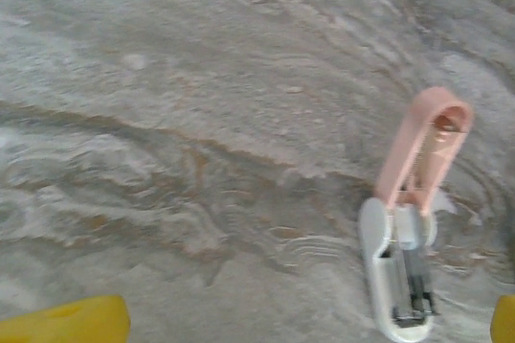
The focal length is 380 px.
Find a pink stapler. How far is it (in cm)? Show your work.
Pixel: (396, 218)
Edge pixels: (384, 334), (431, 88)
Size in pixels = sqrt((431 - 384)**2 + (334 - 88)**2) = 250 px
Physical size ~ 10.9 cm
Distance from the camera = focal length * physical size / size in pixels = 380 * 10.9 / 250 = 16.6 cm
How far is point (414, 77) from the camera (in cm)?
25.6
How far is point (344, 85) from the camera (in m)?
0.23
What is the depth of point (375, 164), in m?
0.21
